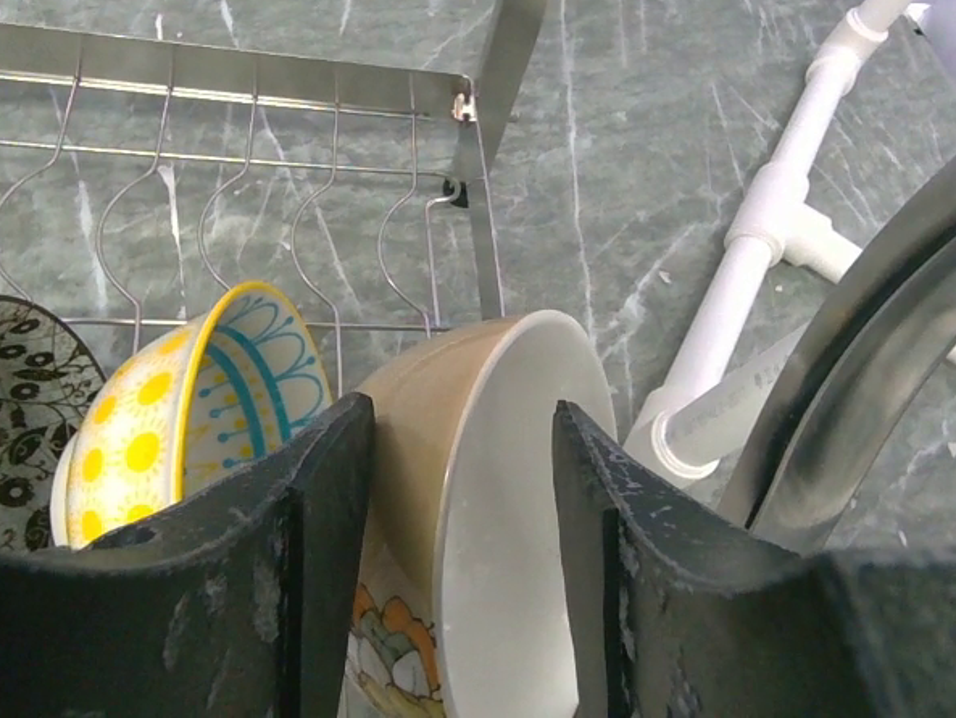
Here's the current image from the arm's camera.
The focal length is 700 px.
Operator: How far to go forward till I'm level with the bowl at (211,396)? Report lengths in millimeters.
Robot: The gripper's remaining advance to be level with the bowl at (211,396) is 54 mm.
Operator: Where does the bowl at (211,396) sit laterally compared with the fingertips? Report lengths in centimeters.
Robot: The arm's lateral step to align the jaws with the bowl at (211,396) is 9.2 cm left.
